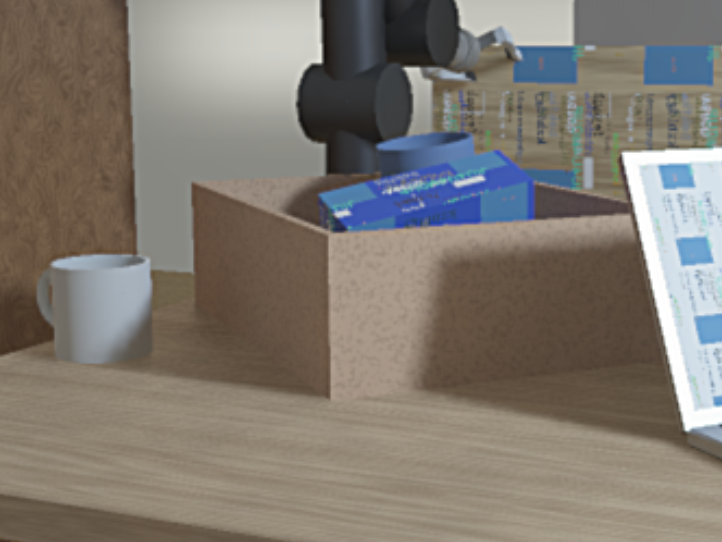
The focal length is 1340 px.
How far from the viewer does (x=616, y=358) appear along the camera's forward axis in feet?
3.439

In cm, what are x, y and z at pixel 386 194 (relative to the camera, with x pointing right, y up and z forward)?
(2.0, 6.2, 108.6)

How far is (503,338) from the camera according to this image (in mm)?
1009

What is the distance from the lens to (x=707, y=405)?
84.7 centimetres

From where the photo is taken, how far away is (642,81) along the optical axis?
1.717 meters

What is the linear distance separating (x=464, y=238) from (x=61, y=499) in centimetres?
35.6

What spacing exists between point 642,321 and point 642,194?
0.660 feet

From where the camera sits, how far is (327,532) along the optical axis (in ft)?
2.329

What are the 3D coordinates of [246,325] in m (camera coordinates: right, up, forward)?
(-0.097, -0.047, 1.164)

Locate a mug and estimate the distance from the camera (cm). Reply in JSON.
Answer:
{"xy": [98, 308], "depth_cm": 108.9}

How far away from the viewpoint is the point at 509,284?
1.004 metres

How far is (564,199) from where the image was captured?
1.219 m

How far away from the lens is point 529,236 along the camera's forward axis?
100.4 cm
